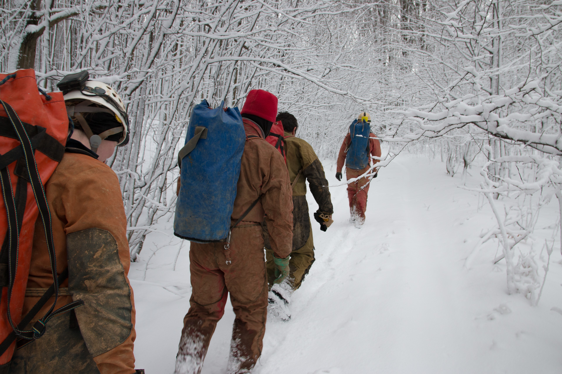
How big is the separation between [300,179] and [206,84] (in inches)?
92.3

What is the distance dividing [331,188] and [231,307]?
264 inches

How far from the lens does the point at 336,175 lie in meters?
4.61

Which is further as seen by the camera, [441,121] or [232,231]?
[441,121]

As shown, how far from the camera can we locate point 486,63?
19.1 ft

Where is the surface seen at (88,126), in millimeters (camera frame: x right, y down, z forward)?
(-737, -231, 1078)

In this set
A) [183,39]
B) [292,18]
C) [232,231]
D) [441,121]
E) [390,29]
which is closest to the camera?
[232,231]

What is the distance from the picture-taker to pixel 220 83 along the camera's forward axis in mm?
4137

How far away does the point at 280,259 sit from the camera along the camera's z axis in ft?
6.27

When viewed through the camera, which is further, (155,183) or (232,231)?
(155,183)

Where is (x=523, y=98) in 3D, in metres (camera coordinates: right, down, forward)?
(1.40, -0.51, 1.62)

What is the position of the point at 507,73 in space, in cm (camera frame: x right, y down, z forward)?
(497, -249, 618)

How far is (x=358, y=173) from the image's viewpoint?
4828mm

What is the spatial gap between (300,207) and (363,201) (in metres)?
2.52

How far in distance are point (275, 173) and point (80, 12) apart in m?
2.26

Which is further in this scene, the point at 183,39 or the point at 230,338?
the point at 183,39

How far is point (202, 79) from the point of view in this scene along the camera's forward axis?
14.2 feet

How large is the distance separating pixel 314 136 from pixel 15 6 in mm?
9787

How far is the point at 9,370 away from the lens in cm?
83

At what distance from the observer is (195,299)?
1.64 m

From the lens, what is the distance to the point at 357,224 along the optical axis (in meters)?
4.89

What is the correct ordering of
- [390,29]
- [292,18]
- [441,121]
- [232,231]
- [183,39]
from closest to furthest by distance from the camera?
[232,231]
[441,121]
[292,18]
[183,39]
[390,29]

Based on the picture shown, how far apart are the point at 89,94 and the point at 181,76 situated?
2.93 metres
